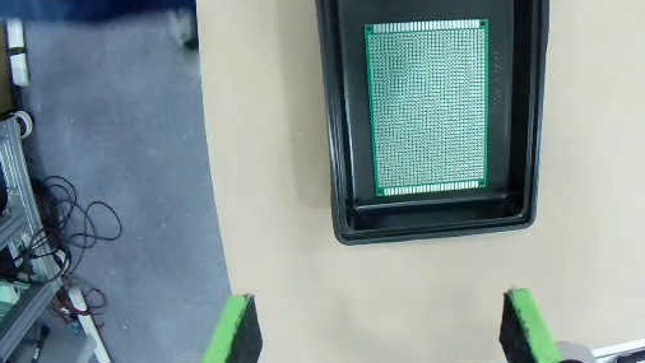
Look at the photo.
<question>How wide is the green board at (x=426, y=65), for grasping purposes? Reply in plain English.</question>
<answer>Approximately 7.8 cm.</answer>
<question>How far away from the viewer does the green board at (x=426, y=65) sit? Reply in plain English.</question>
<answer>It's 29.0 cm away.</answer>
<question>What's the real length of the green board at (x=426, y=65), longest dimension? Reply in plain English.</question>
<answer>It's about 11.8 cm long.</answer>
